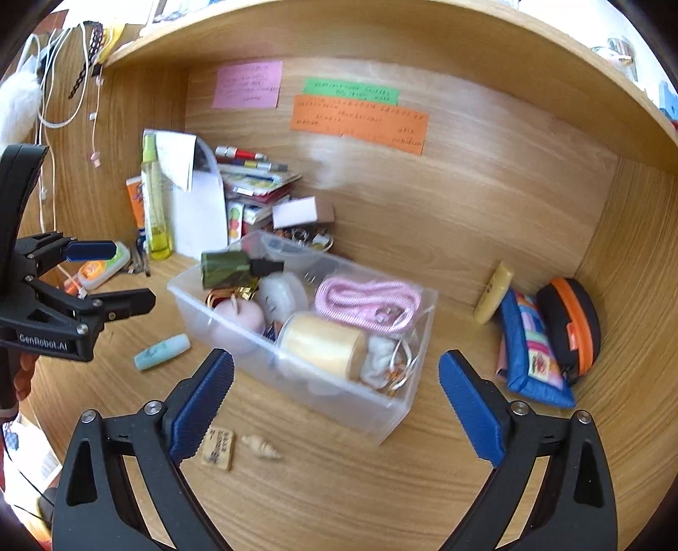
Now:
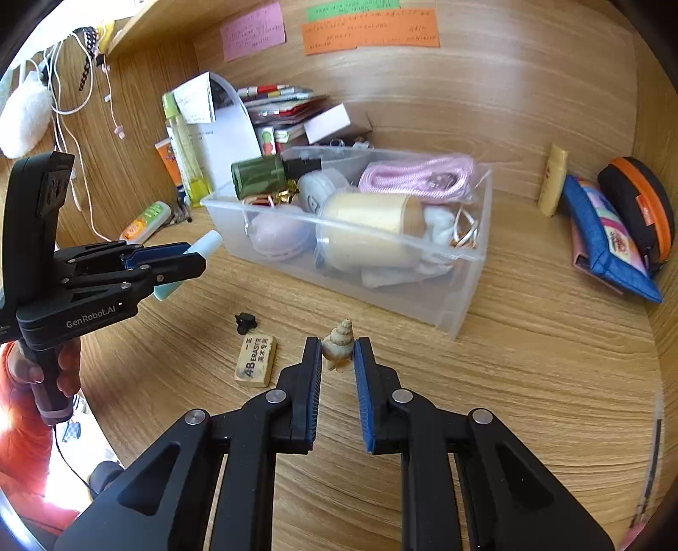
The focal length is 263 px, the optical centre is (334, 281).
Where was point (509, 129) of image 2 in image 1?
[463, 242]
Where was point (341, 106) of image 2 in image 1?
[312, 199]
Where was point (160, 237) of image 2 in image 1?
[116, 284]
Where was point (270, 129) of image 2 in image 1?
[240, 207]
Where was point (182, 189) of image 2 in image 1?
[144, 233]
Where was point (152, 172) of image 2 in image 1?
[118, 208]
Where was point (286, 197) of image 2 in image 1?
[247, 294]
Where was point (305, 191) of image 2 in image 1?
[264, 290]
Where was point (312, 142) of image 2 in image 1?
[276, 228]
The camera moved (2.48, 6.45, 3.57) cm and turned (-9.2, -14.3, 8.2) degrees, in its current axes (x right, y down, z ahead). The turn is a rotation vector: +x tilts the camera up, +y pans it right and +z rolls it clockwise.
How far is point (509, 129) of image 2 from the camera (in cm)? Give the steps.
Match in image 1: (463, 242)
Lens distortion: too large to triangulate
Depth ≈ 25.8 cm
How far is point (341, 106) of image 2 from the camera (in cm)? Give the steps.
Match in image 1: (312, 199)
Lens distortion: too large to triangulate
Depth ≈ 29.2 cm
